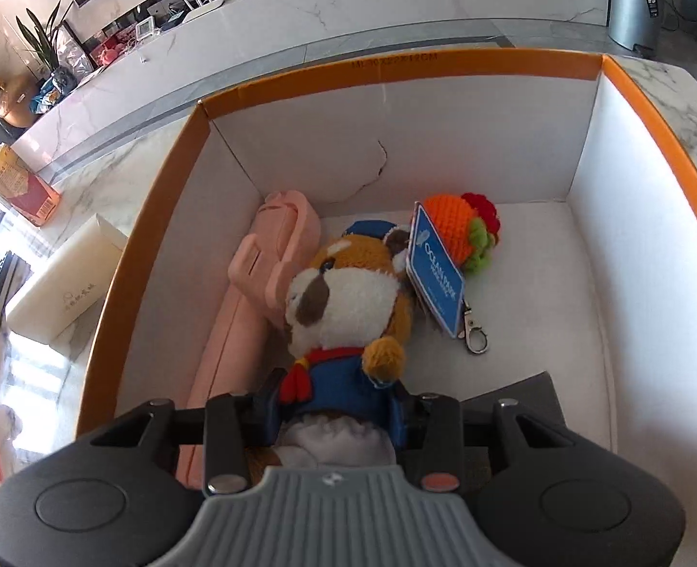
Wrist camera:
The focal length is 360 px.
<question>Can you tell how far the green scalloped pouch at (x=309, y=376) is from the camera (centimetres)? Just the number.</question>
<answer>No green scalloped pouch visible.</answer>
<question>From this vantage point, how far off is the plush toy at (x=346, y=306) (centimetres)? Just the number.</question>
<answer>11.7</answer>
